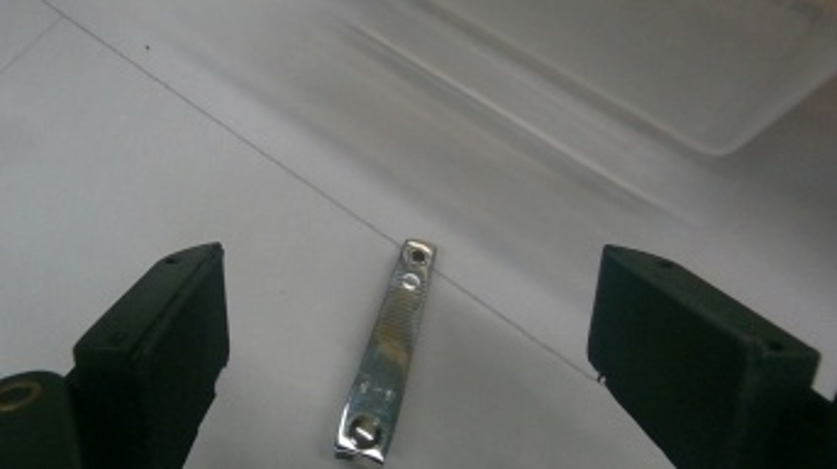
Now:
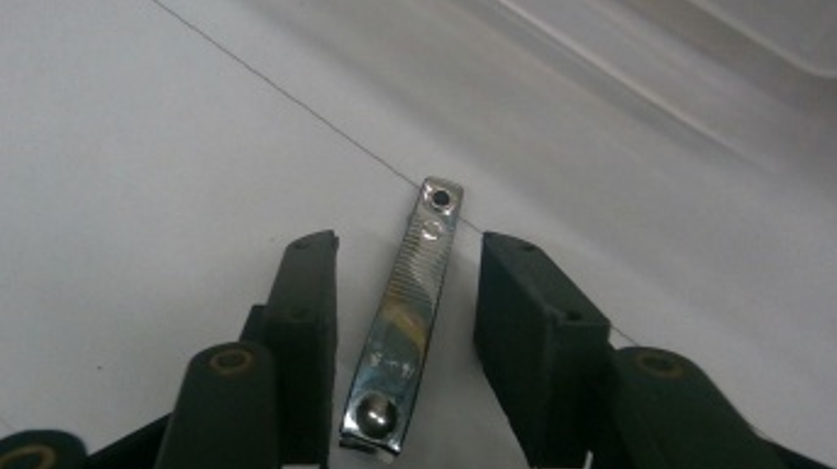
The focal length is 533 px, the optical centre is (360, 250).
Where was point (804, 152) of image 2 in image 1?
[722, 210]
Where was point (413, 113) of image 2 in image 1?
[397, 186]
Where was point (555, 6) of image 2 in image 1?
[512, 95]
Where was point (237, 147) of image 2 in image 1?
[256, 217]
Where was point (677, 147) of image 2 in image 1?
[615, 209]
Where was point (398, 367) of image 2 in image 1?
[383, 393]
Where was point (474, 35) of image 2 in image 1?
[446, 121]
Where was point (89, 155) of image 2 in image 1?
[138, 226]
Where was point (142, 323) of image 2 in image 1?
hidden
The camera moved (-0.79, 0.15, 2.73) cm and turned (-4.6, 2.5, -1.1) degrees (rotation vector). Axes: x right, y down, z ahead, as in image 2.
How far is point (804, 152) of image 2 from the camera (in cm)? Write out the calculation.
In image 1: (722, 210)
Lens distortion: small
Corrected for the turn = (722, 210) rotated by (4.6, -2.5, 1.1) degrees = (693, 175)
Disparity in x = 693 − 804 = -111 px
Pixels from centre = 693 − 360 = 333 px
Depth = (focal length × move right − pixels from centre × move ahead) ÷ disparity = (533 × (-0.79) − 333 × 2.73) ÷ (-111) = (-421.07 − 909.09) ÷ (-111) = -1330.16 ÷ (-111) = 12.0 cm
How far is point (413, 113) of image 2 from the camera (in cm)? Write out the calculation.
In image 1: (397, 186)
Lens distortion: small
Corrected for the turn = (397, 186) rotated by (4.6, -2.5, 1.1) degrees = (376, 143)
Disparity in x = 376 − 413 = -37 px
Pixels from centre = 376 − 360 = 16 px
Depth = (focal length × move right − pixels from centre × move ahead) ÷ disparity = (533 × (-0.79) − 16 × 2.73) ÷ (-37) = (-421.07 − 43.68) ÷ (-37) = -464.75 ÷ (-37) = 12.6 cm
